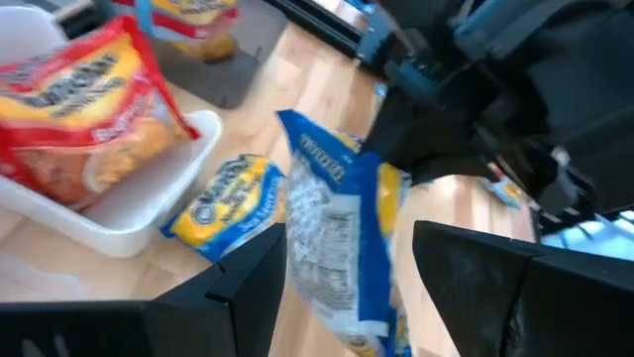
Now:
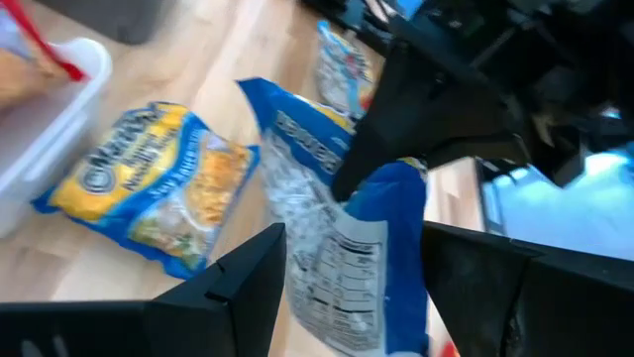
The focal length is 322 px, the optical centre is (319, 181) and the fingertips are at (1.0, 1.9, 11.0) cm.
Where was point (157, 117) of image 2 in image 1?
[247, 167]
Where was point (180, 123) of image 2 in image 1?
[264, 171]
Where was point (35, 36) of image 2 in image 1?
[173, 110]
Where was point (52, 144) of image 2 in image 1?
[177, 188]
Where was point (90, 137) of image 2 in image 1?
[202, 183]
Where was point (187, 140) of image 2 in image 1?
[268, 185]
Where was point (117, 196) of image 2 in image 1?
[216, 228]
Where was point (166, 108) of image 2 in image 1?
[254, 159]
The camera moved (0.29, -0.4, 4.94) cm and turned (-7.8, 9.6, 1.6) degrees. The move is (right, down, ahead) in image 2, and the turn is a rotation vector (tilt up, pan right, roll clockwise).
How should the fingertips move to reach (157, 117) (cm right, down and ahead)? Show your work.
In image 1: (247, 167)
Lens distortion: small
With the camera's turn undone = (247, 167) rotated by (7.8, -9.6, -1.6) degrees = (185, 123)
Shift in x = 185 - 157 = 28 px
Pixels from centre = 185 - 319 = -134 px
Depth = (focal length · move right - pixels from centre · move ahead) / shift = (322 · 0.29 - (-134) · 4.94) / 28 = (93.38 - (-661.96)) / 28 = 755.34 / 28 = 27.0 cm
Right of the camera ≈ -13.8 cm
Down from the camera ≈ -5.4 cm
Offset = (right, down, depth) - fingertips = (-13.8, -5.4, 27.0) - (1.0, 1.9, 11.0) = (-14.8, -7.3, 16.0) cm
Between the fingers? no
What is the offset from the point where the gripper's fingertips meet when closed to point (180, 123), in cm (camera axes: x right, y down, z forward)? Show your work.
In image 1: (264, 171)
Lens distortion: small
With the camera's turn undone = (264, 171) rotated by (7.8, -9.6, -1.6) degrees = (204, 128)
Shift in x = 204 - 180 = 24 px
Pixels from centre = 204 - 319 = -115 px
Depth = (focal length · move right - pixels from centre · move ahead) / shift = (322 · 0.29 - (-115) · 4.94) / 24 = (93.38 - (-568.1)) / 24 = 661.48 / 24 = 27.6 cm
Right of the camera = (x - centre x) · depth / focal length = (180 - 319) · 27.6 / 322 = -11.9 cm
Down from the camera = (y - centre y) · depth / focal length = (123 - 181) · 27.6 / 322 = -5.0 cm
Offset = (right, down, depth) - fingertips = (-11.9, -5.0, 27.6) - (1.0, 1.9, 11.0) = (-12.9, -6.9, 16.6) cm
Between the fingers? no
